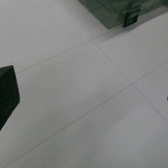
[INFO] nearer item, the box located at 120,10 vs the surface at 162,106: The surface at 162,106
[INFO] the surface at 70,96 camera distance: 19 centimetres
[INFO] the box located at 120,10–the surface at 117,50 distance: 6 centimetres
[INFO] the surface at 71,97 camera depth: 18 centimetres
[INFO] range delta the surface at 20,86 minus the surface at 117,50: -4 centimetres
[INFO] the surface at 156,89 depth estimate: 20 centimetres
